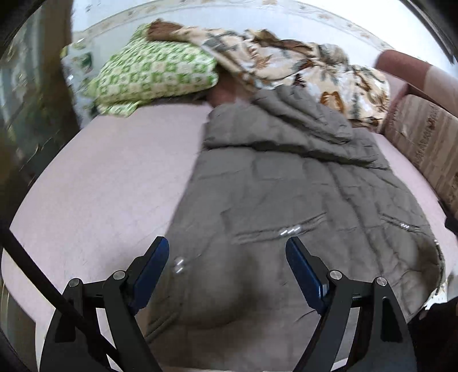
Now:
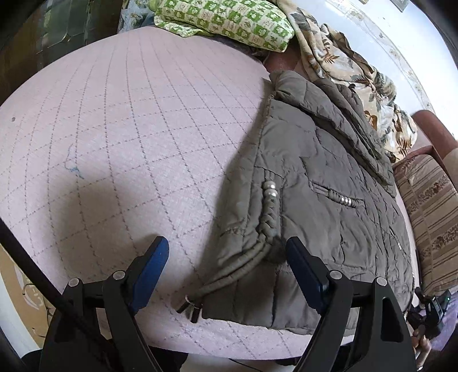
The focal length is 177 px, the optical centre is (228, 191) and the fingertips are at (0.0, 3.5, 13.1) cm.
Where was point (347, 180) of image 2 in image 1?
[293, 203]
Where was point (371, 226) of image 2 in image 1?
[339, 241]
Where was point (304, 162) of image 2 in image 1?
[226, 217]
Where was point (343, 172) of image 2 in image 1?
[288, 194]
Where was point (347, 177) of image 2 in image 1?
[293, 199]
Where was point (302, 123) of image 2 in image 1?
[231, 165]
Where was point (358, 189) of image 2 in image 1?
[313, 204]
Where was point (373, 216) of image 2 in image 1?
[345, 223]
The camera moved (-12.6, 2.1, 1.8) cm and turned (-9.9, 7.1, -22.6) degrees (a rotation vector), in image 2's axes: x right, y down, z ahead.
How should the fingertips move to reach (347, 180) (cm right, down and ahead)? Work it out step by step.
In image 1: (293, 203)
Lens distortion: too large to triangulate
Estimated depth ≈ 22.5 cm
Right of the camera ≈ 18.2 cm
Down from the camera ≈ -1.6 cm
From the fingertips = (right, down, depth) - fingertips = (18.2, -1.6, 22.5) - (0.0, 3.5, 13.1) = (18.2, -5.1, 9.4) cm
Would the fingertips close on that exact spot? no
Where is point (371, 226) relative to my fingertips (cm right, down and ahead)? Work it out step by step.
In image 1: (339, 241)
Lens distortion: too large to triangulate
Estimated depth ≈ 19.8 cm
Right of the camera ≈ 21.9 cm
Down from the camera ≈ 5.4 cm
From the fingertips = (right, down, depth) - fingertips = (21.9, 5.4, 19.8) - (0.0, 3.5, 13.1) = (21.9, 1.9, 6.7) cm
Would the fingertips close on that exact spot? no
